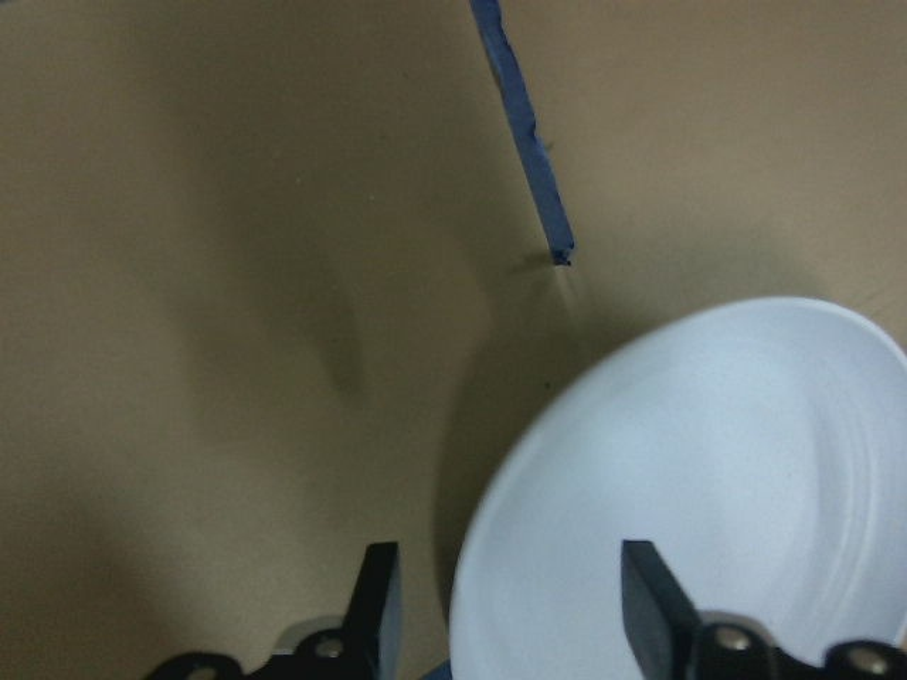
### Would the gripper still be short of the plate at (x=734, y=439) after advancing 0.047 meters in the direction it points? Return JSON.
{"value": true}

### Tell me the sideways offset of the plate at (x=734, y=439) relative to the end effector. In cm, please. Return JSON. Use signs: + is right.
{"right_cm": 9.8}

